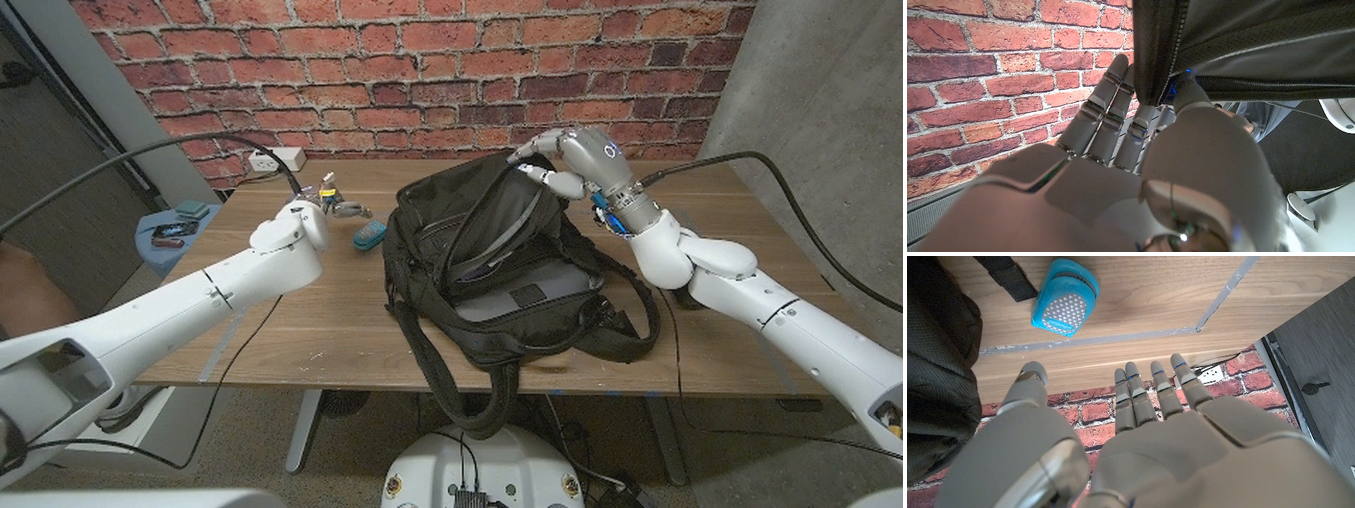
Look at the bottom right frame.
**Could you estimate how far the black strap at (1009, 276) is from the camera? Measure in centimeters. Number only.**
15.1

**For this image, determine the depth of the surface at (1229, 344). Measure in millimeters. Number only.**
395

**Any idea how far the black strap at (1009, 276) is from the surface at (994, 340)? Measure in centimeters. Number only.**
12.4

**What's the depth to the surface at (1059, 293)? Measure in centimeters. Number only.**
14.8

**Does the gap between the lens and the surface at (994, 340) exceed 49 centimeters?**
no

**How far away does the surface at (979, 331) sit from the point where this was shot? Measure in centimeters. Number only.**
18.0

